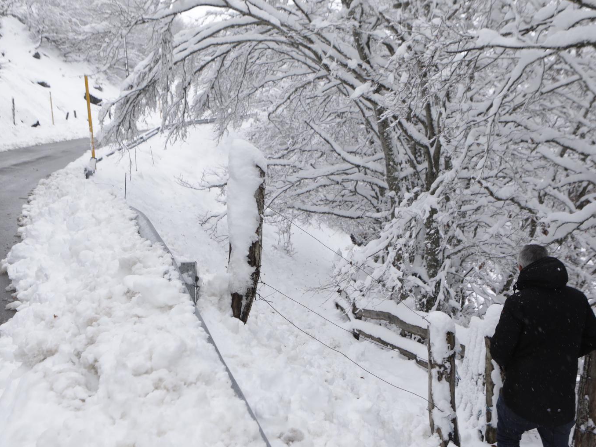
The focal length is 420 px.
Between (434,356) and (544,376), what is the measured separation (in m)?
0.81

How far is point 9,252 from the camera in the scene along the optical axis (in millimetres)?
5348

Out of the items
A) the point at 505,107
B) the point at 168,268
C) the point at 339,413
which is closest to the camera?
the point at 339,413

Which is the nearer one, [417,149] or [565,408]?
[565,408]

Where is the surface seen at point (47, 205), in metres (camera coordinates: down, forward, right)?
(-0.33, 7.53, -4.48)

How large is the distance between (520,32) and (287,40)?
338 cm

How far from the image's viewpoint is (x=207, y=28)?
19.7ft

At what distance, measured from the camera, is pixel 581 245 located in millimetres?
5812

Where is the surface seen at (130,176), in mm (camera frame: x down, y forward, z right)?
(-1208, 10823, -4316)

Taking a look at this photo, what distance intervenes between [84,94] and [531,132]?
145 ft

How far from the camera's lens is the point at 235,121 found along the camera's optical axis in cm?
813

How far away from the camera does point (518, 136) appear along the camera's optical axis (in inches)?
213

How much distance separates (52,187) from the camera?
8989mm

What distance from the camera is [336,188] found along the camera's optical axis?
29.1 ft

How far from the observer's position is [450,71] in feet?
12.5

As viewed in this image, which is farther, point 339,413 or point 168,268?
point 168,268

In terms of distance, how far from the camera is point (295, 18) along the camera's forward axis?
606cm

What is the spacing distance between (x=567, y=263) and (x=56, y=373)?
663 centimetres

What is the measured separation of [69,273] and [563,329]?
4.48m

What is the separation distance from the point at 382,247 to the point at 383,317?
1.40 meters

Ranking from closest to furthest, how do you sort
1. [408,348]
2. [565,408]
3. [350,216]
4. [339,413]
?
[565,408] → [339,413] → [408,348] → [350,216]

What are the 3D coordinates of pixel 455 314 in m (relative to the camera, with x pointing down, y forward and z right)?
(1.58, 7.16, 2.72)

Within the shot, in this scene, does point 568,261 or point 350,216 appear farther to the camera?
point 350,216
